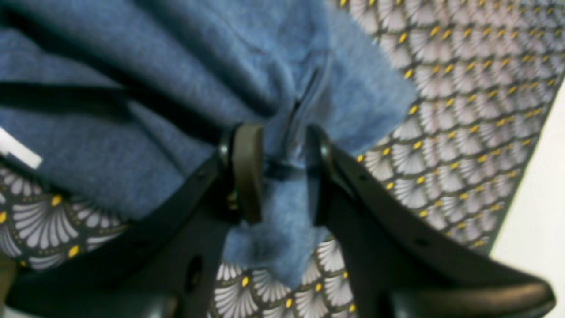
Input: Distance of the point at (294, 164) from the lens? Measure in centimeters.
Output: I'd say 13.9 cm.
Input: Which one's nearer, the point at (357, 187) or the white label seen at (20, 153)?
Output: The point at (357, 187), it seems.
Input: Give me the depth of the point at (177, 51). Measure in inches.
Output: Around 4.5 in.
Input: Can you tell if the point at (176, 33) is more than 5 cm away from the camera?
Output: yes
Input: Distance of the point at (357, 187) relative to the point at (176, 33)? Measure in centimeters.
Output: Roughly 10.6 cm.
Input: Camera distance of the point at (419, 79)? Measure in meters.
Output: Estimated at 0.201 m.
